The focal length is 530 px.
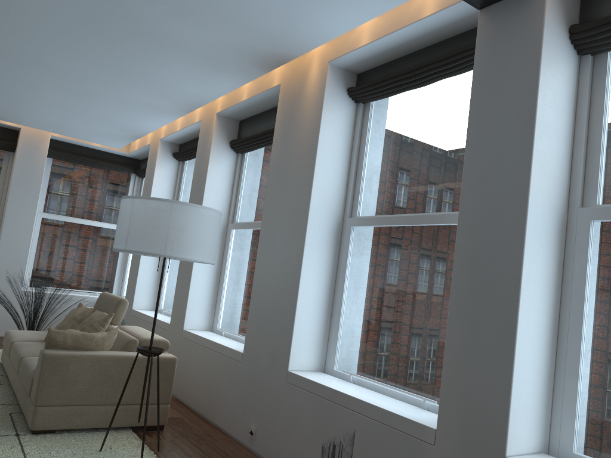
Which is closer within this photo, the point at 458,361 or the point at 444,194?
the point at 458,361

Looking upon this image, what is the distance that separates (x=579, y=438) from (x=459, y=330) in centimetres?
69

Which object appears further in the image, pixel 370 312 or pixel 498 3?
pixel 370 312

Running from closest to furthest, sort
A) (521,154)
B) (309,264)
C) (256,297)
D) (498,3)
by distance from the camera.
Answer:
(521,154) < (498,3) < (309,264) < (256,297)

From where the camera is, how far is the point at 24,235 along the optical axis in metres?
7.68

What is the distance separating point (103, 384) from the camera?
3.96 meters

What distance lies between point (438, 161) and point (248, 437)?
252 centimetres

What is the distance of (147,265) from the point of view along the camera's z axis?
7.14m

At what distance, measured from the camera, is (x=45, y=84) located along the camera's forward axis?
216 inches

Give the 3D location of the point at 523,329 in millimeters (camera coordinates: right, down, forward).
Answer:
(987, 455, 2396)

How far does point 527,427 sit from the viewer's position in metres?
2.41

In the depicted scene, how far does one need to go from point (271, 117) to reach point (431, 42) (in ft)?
6.98

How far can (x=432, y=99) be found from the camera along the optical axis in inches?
141

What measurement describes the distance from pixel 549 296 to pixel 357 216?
1.74 meters

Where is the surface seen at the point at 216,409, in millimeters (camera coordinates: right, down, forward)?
(-775, 1573, 4595)

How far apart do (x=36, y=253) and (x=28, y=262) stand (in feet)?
0.56

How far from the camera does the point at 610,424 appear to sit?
2.30 meters

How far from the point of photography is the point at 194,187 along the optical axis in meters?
5.90

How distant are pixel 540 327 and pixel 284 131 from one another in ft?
8.71

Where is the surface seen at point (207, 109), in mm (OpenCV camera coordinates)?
(-1106, -1348, 5961)

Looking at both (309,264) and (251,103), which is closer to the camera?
(309,264)

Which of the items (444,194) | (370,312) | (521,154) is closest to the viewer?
(521,154)

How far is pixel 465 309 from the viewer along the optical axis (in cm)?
262
